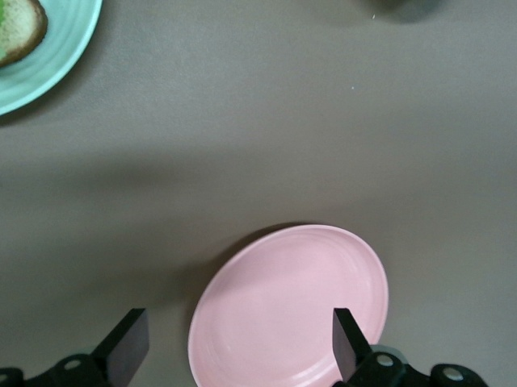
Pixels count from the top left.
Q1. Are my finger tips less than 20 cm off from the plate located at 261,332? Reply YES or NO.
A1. YES

